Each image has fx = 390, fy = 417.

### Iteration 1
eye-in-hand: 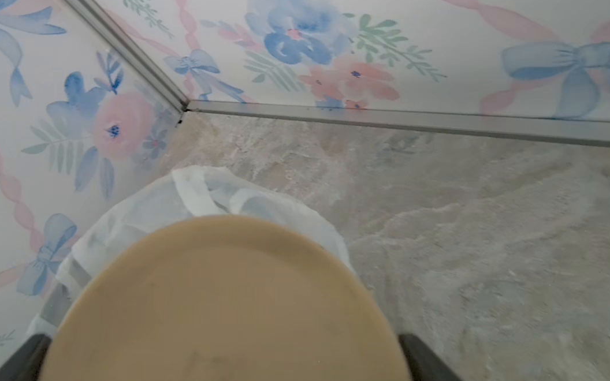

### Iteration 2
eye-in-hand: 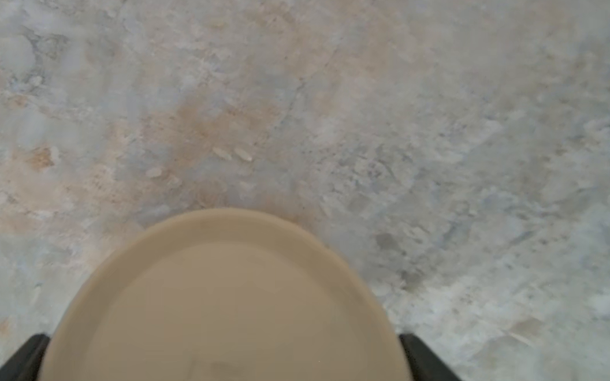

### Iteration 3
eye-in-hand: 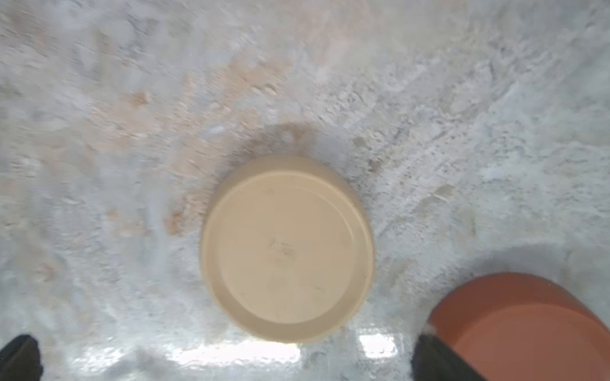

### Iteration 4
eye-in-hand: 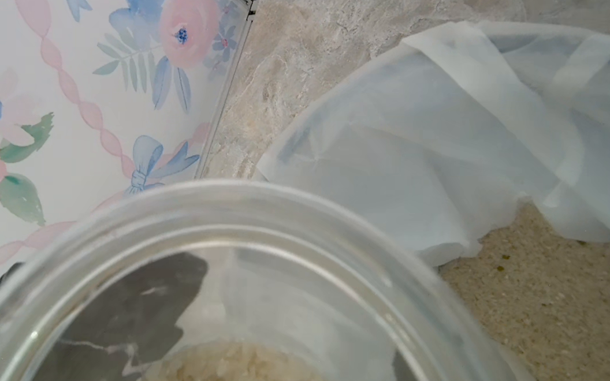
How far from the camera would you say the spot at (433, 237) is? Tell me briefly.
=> Roughly 0.310 meters.
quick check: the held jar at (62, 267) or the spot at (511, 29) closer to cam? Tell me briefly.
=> The held jar at (62, 267) is the nearer one.
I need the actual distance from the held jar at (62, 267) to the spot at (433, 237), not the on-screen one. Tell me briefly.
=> I get 0.280 meters.
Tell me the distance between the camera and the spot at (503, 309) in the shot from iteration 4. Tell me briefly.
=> I'd estimate 0.397 meters.
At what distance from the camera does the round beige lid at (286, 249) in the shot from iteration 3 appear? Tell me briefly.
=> Its depth is about 0.191 meters.
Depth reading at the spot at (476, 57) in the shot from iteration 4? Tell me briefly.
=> Roughly 0.191 meters from the viewpoint.
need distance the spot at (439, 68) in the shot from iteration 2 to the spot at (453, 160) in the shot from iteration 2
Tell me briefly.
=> About 0.025 meters.
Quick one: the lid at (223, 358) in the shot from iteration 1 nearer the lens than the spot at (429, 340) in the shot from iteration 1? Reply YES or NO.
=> YES
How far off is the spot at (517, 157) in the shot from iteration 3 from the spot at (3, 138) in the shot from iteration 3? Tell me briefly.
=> It comes to 0.263 meters.
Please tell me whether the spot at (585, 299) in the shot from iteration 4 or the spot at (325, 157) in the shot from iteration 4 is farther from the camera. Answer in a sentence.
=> The spot at (585, 299) in the shot from iteration 4 is the more distant one.
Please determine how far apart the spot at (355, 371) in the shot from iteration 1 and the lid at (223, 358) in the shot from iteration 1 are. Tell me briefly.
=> ~0.027 meters
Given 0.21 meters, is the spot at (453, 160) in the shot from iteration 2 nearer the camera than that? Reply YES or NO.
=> YES
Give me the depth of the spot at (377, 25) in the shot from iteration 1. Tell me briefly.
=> Roughly 0.462 meters.
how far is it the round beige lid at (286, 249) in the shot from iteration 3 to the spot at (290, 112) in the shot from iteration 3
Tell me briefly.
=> Somewhere around 0.062 meters.
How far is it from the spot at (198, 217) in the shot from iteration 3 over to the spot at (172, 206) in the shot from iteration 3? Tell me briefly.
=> I'd say 0.015 meters.
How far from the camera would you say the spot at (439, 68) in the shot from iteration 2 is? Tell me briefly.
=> Approximately 0.116 meters.
